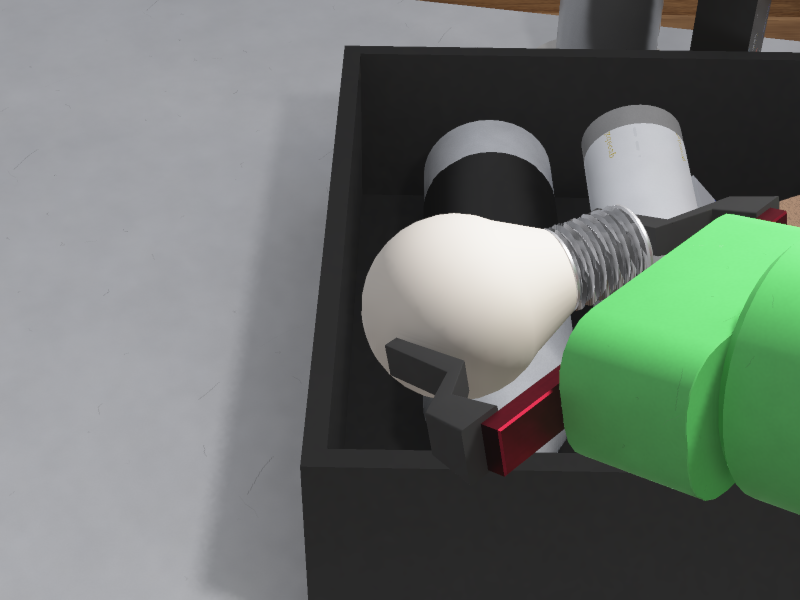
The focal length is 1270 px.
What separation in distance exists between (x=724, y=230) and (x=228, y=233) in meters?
0.627

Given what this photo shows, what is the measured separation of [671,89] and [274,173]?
30.3 cm

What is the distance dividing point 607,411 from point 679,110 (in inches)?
25.56

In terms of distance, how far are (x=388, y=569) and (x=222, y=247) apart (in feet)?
1.150

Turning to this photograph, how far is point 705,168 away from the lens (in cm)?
92.9

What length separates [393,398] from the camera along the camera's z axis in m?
0.778

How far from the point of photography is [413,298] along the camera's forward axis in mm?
330

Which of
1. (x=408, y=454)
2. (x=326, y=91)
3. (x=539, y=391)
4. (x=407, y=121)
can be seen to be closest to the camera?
(x=539, y=391)

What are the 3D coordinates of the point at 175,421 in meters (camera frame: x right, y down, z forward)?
(-0.135, 0.073, 0.765)

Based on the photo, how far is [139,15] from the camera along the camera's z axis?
3.866ft

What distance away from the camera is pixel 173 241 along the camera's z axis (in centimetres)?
90.6

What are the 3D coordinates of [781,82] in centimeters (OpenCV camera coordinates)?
(26.5, -15.1, 88.4)

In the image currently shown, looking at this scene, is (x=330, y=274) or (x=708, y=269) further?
(x=330, y=274)

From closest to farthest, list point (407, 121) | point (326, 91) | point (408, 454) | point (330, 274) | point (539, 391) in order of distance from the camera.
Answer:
point (539, 391)
point (408, 454)
point (330, 274)
point (407, 121)
point (326, 91)

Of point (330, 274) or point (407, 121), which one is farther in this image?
point (407, 121)

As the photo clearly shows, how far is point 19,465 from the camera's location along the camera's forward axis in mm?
736

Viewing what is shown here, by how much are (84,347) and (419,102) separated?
287mm

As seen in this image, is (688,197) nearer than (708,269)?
No

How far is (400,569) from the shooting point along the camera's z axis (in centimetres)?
61.8

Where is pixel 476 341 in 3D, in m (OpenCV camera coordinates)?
(0.020, 0.011, 0.329)

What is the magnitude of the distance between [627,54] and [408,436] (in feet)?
1.044

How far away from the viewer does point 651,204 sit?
0.705 meters

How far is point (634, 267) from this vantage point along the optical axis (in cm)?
35.7
